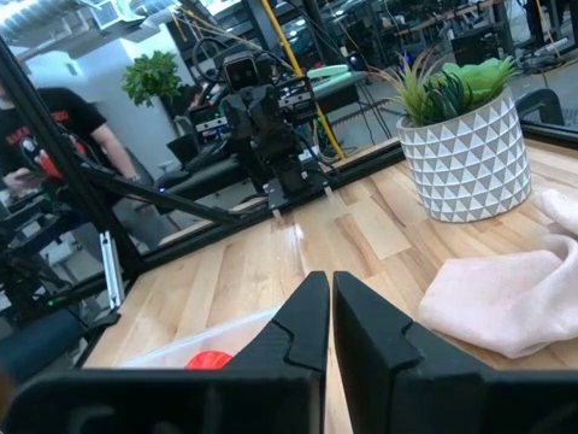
What's the distance to the surface at (134,409) from the camera position in mm? Answer in JSON.
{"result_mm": 36}
How far away does the surface at (431,326) sit from the point where this was shot in mm? Answer in JSON.
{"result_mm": 320}
Please report the distance between the lens and the surface at (503,311). Measure in mm. Answer in JSON.
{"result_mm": 292}
Measure how far the surface at (134,409) and the surface at (31,39) are from each other. Measure in mm. Answer in JSON.
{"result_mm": 5047}
which one closer to camera, the surface at (565,47) or the surface at (187,193)? Answer in JSON.
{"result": "surface at (187,193)"}
Next, the distance between the surface at (187,193) and the surface at (431,326). Measure in mm. Answer in JSON.
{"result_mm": 975}
How much larger is the depth of the surface at (31,39) than that of the surface at (416,142) in mm? Answer in JSON.
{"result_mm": 3537}
Can you estimate how far the surface at (565,47) is from the surface at (416,142) in mm? Answer in JSON.
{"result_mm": 4757}
